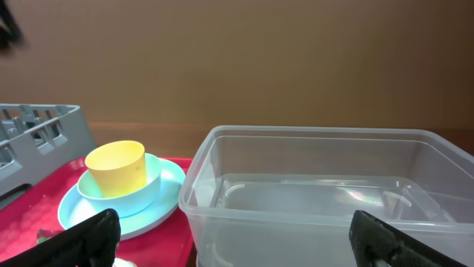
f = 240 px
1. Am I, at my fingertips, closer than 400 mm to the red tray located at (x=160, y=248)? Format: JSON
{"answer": true}
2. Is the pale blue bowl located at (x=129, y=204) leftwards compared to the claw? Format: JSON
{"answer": true}
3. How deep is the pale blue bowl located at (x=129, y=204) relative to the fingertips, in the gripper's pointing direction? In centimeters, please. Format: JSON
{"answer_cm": 18}
